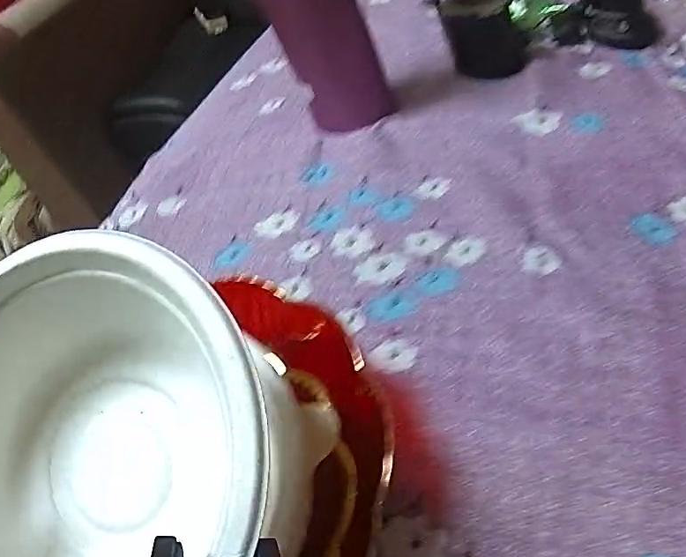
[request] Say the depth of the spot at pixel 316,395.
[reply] 19.5 cm.
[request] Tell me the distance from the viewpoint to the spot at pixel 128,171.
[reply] 144.6 cm.
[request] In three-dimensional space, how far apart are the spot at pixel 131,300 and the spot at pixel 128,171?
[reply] 143.7 cm.
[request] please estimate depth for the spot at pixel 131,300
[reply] 15.0 cm.
